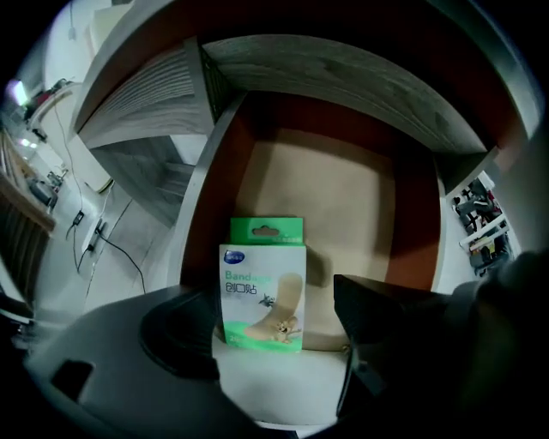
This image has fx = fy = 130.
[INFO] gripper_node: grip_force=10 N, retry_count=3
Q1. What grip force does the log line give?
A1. 10 N

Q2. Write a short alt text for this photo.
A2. A wrist camera view of a green and white box of bandages in an open drawer.

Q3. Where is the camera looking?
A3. Into an open drawer

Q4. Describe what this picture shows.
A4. A gripper is reaching toward a green and white bandage box in an otherwise empty open drawer, with cables on the floor to the left and some clutter off to the right.

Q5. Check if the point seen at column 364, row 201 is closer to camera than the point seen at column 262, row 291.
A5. no

